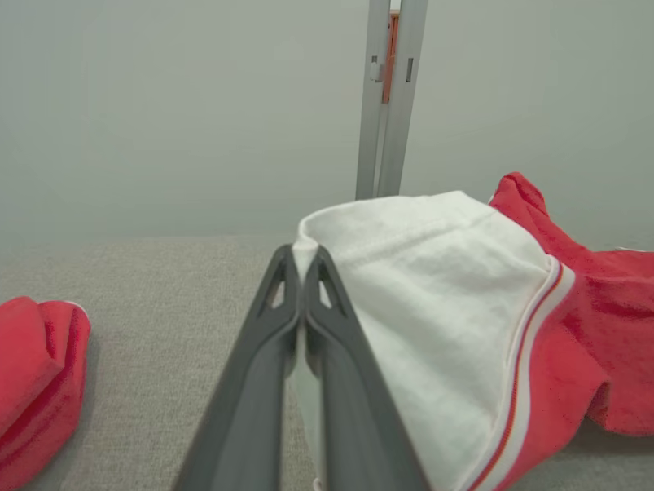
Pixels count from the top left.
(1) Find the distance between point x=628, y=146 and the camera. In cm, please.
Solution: 74 cm
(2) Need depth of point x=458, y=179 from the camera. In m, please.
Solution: 0.73 m
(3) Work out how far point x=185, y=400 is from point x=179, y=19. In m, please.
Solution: 0.54 m
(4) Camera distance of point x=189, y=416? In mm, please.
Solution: 217 mm
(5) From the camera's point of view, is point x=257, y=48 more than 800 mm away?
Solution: no
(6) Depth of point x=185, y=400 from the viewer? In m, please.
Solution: 0.22 m
